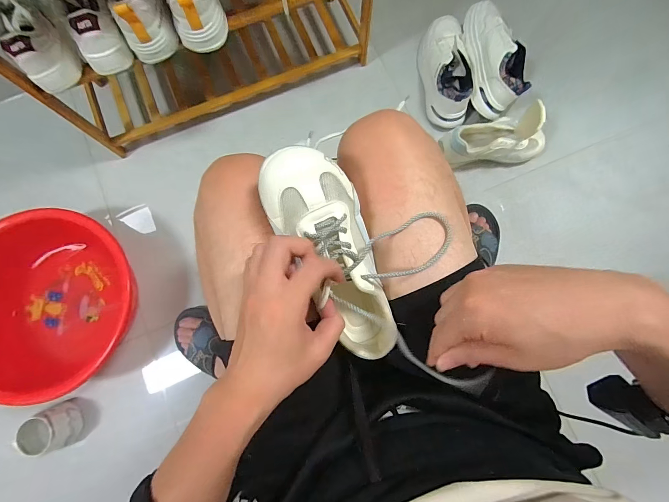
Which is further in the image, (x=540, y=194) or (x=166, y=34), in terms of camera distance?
(x=540, y=194)

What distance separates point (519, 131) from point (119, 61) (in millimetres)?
835

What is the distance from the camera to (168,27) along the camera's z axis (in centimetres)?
58.4

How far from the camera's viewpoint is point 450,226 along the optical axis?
1.179ft

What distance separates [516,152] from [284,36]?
0.671 metres

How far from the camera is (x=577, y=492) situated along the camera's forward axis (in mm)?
247

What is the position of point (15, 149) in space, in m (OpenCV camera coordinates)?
(-1.173, -0.374, 1.197)

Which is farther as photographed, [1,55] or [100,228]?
[100,228]

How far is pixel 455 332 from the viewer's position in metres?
0.265

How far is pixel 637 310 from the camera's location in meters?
0.208

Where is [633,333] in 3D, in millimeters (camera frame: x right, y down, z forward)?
(190, 53, 207)

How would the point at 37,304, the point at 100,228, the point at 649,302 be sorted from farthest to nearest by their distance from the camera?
the point at 37,304 → the point at 100,228 → the point at 649,302

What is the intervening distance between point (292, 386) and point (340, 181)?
200mm

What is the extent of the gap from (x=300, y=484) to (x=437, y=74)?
2.793 feet

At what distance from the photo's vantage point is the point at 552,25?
144.4 centimetres

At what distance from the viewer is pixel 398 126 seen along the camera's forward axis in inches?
14.88

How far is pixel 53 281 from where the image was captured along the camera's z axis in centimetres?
80.4

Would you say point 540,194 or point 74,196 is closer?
point 540,194

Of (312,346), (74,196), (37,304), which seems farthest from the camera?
(74,196)

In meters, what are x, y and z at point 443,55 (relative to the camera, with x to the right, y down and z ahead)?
(0.265, -0.477, 0.795)

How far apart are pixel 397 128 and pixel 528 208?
656mm

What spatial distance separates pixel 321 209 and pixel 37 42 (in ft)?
2.050

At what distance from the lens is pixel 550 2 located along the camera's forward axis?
55.72 inches
